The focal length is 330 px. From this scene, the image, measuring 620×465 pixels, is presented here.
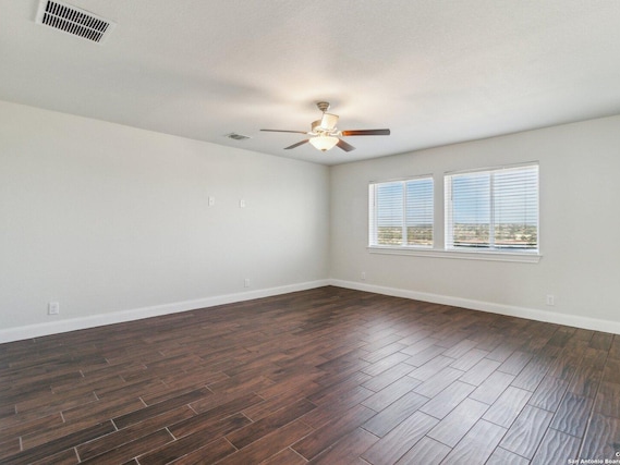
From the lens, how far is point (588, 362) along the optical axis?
9.81 feet

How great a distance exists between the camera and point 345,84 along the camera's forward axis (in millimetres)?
3009

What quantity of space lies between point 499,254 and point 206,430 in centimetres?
432

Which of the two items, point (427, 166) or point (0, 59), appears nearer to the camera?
point (0, 59)

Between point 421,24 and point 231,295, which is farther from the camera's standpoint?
point 231,295

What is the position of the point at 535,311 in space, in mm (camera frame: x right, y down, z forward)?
(2973, 1047, 4331)

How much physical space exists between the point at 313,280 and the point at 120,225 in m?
3.66

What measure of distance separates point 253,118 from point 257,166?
72.1 inches

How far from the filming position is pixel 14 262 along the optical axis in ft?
11.7

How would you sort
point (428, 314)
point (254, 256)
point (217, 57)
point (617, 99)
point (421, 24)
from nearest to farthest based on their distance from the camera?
1. point (421, 24)
2. point (217, 57)
3. point (617, 99)
4. point (428, 314)
5. point (254, 256)

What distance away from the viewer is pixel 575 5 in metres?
1.93

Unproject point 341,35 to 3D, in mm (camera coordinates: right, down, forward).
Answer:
(215, -1337, 2238)

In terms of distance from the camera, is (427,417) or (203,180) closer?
(427,417)

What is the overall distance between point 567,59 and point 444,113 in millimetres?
1289

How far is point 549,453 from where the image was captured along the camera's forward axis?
1802 millimetres

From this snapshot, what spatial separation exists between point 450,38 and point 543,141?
288cm

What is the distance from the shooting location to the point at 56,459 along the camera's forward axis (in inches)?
69.2

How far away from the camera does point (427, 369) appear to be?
286 cm

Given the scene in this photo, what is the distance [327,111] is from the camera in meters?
3.71

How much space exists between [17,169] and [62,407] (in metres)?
2.73

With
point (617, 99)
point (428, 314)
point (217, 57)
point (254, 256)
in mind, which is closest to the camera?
point (217, 57)

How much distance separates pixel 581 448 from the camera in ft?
6.05

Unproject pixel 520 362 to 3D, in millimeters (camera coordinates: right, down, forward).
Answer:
(1918, 1181, 2998)
